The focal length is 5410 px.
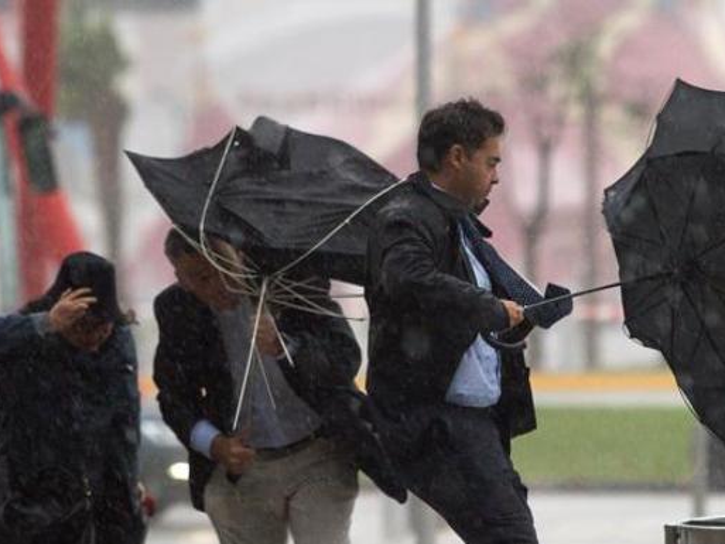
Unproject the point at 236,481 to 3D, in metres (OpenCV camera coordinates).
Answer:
(-0.36, 0.61, 15.69)

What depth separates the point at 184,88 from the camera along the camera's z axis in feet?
242

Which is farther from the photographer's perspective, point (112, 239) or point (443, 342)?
point (112, 239)

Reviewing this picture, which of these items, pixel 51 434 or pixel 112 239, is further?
pixel 112 239

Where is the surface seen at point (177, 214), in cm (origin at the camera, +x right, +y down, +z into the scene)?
(-54, -17, 1573)

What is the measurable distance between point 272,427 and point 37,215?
638 inches

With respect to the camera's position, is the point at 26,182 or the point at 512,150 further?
the point at 512,150

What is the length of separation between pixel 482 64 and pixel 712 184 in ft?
181

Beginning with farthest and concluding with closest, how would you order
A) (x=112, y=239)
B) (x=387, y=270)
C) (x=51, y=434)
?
1. (x=112, y=239)
2. (x=51, y=434)
3. (x=387, y=270)

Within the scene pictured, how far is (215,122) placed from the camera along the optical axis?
71.9m

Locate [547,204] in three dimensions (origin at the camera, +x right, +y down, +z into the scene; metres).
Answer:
(2.25, -0.83, 65.86)

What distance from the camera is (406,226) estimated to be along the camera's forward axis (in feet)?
45.2

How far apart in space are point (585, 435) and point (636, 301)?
39.0 m

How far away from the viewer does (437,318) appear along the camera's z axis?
534 inches

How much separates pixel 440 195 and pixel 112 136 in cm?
5794

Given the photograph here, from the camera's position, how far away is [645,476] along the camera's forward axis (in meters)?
44.8

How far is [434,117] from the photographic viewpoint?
46.5 ft

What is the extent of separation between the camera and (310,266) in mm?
15384

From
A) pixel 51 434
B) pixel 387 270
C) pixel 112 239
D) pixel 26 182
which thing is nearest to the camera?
pixel 387 270

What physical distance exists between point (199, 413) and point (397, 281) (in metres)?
2.42

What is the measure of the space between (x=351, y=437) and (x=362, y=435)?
0.07 metres

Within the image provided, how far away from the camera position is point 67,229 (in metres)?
32.0

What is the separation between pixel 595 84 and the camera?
66987 millimetres
